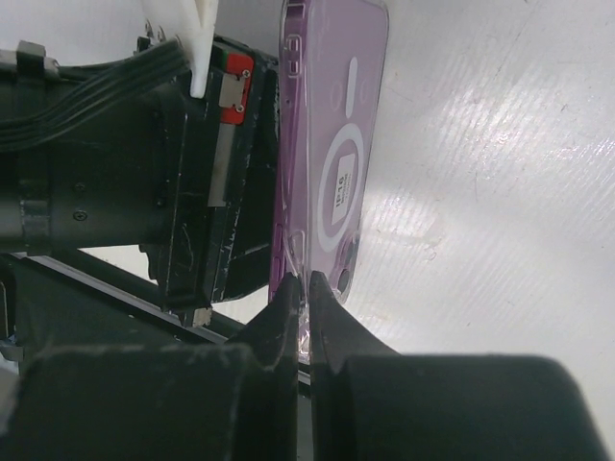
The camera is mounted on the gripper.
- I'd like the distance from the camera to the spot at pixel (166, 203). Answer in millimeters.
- Somewhere near 116 millimeters.
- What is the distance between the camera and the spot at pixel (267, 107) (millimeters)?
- Maybe 127 millimeters.
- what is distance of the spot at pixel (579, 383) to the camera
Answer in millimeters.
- The camera is 220 millimeters from the spot at pixel (579, 383).
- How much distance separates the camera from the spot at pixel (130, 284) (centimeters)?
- 26.8 centimeters or so.
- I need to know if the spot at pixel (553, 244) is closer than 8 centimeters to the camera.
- no
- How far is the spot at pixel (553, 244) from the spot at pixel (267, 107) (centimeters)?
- They're about 16.1 centimeters apart.
